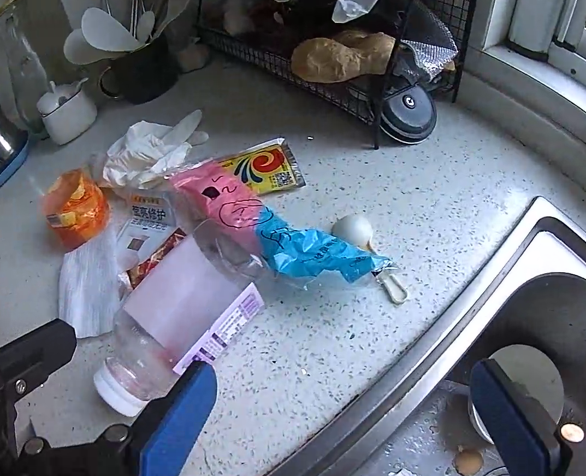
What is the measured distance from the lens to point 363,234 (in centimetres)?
25.5

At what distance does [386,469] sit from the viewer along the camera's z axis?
1.015 feet

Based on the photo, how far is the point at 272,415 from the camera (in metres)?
0.193

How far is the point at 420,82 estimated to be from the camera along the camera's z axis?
27.6 centimetres

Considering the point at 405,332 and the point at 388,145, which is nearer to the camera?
the point at 405,332

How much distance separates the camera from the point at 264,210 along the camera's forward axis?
26.3 cm

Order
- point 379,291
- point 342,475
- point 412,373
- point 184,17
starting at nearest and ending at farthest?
point 342,475 → point 412,373 → point 379,291 → point 184,17

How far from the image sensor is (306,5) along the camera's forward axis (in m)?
0.295

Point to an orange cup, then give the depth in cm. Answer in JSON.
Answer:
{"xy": [75, 212], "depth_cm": 26.3}

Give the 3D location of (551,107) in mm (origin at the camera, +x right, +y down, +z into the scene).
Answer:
(264, -149, 255)

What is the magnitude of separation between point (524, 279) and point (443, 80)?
0.259 m

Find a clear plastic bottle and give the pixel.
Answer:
(179, 313)

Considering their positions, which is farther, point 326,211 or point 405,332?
point 326,211

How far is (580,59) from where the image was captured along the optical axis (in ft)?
0.791

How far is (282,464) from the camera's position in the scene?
6.79 inches

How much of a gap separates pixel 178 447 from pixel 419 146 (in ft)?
1.077

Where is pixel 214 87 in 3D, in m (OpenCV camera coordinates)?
(-0.115, -0.210, 0.428)

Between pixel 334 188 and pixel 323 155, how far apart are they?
0.152 feet

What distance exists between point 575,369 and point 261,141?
44.7 cm
